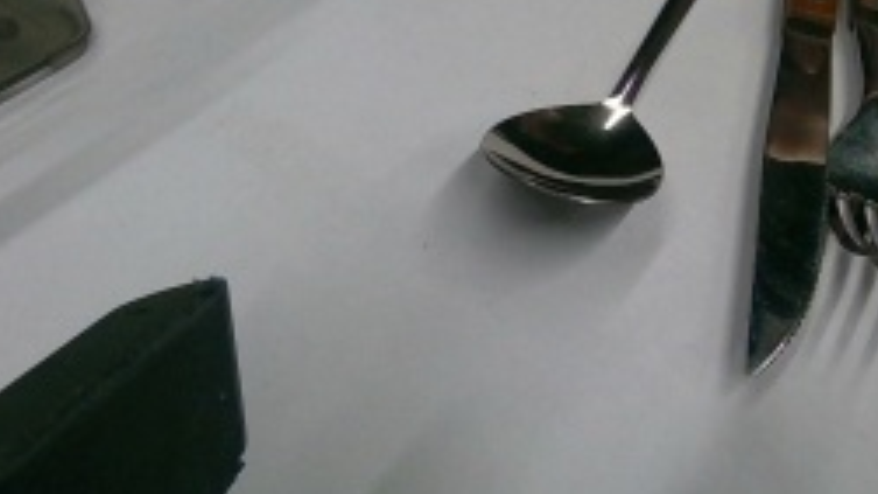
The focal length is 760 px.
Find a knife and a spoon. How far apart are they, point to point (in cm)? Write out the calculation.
Knife: at (795, 138), depth ~ 17.4 cm
Spoon: at (575, 148), depth ~ 15.5 cm
Difference in the image plane ~ 5.2 cm
Depth difference = 17.4 - 15.5 = 1.9 cm
Straight-line distance = sqrt(difference in the image plane**2 + depth difference**2) = sqrt(5.2**2 + 1.9**2) = 5.5 cm
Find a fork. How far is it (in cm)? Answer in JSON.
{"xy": [872, 208], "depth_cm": 16.6}
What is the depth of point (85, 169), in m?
0.15
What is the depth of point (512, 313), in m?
0.15
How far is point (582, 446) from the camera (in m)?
0.13
